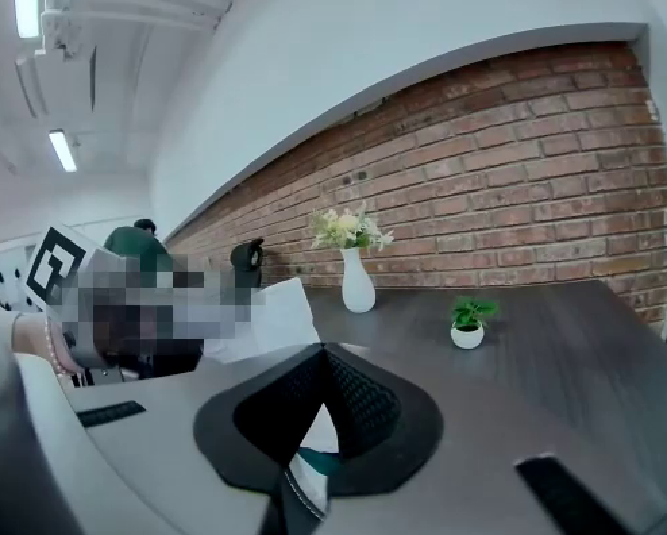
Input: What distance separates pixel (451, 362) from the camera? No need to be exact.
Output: roughly 33 centimetres
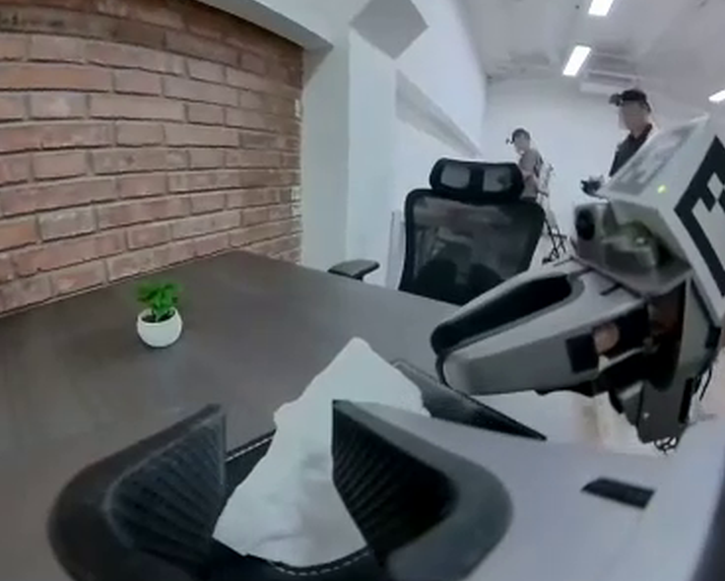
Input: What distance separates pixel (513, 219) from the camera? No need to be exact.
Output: roughly 109 centimetres
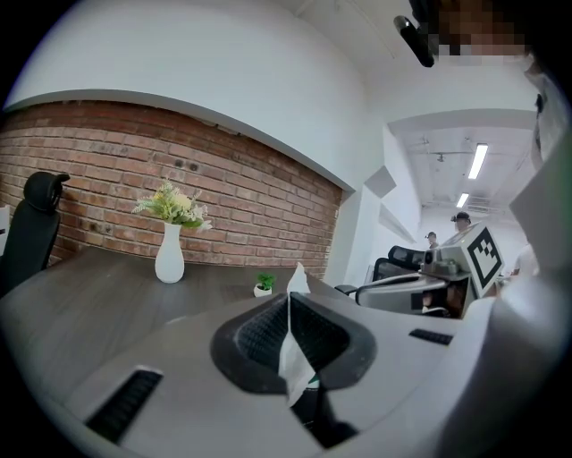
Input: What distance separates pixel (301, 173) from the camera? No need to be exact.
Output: roughly 85 centimetres
